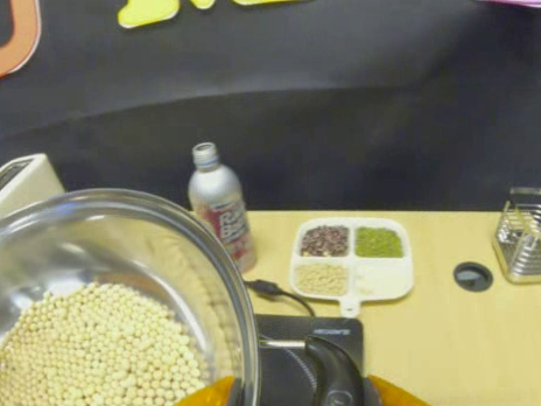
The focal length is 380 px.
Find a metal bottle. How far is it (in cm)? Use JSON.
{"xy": [220, 205], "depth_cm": 44.4}
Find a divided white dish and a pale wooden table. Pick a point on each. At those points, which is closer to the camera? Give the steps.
Divided white dish: at (352, 258), depth: about 50.0 cm
Pale wooden table: at (512, 369), depth: about 33.4 cm
Compare the depths: 33.4 < 50.0
Closer to the camera: pale wooden table
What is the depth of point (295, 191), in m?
0.74
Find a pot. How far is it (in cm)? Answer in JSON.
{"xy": [75, 340], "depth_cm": 21.9}
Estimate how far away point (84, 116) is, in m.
0.65
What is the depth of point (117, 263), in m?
0.24
